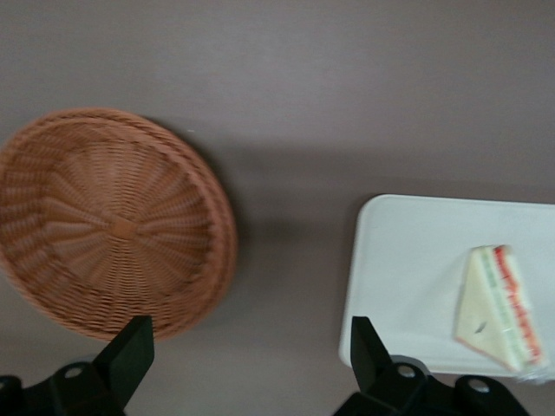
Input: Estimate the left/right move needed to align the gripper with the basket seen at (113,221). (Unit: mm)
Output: Should be 199 mm left.
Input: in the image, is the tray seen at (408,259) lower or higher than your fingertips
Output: In the image, the tray seen at (408,259) appears higher than the fingertips.
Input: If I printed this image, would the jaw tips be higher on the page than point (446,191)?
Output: No.
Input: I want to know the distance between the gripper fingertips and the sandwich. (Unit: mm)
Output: 376 mm in a straight line.
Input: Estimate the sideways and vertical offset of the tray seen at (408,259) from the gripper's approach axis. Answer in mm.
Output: Move 186 mm right and 58 mm down.
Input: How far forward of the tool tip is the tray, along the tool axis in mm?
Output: Around 281 mm forward.
